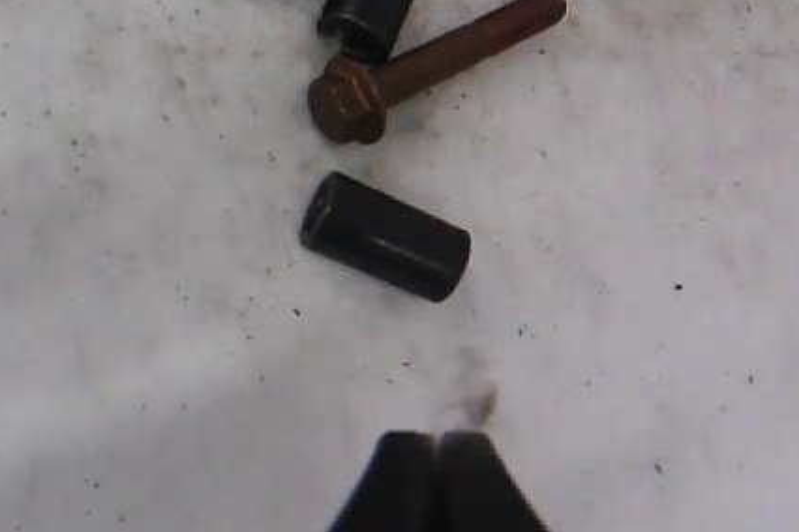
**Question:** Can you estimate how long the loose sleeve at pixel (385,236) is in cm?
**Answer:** The maximum extent of the loose sleeve at pixel (385,236) is roughly 3.6 cm.

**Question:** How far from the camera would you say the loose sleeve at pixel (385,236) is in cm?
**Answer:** Looking through the camera, the loose sleeve at pixel (385,236) is about 19.4 cm away.

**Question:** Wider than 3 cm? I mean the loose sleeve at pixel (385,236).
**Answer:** No

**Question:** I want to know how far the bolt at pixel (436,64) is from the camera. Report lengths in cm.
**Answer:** The bolt at pixel (436,64) has a depth from the camera of 21.2 cm.

